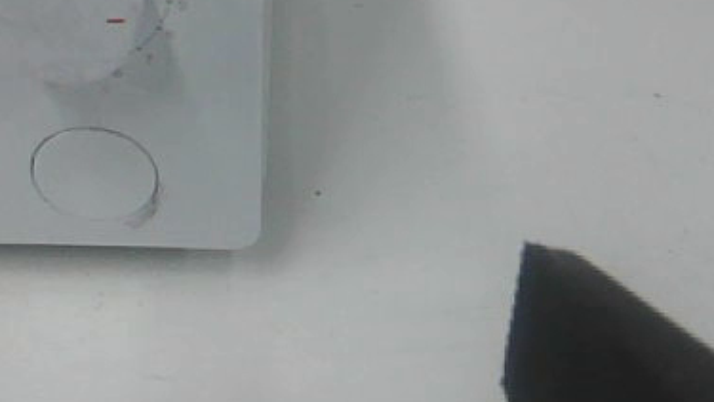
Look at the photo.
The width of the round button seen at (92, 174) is 3.5 centimeters.
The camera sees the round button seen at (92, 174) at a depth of 26.7 centimeters.
